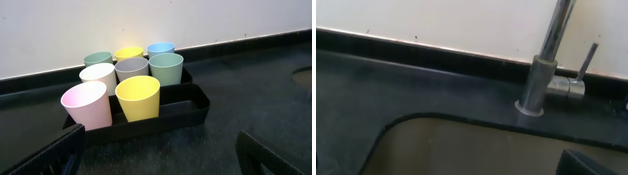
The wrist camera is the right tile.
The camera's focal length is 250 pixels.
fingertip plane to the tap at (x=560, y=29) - 28.3 centimetres
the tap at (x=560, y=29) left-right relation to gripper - right
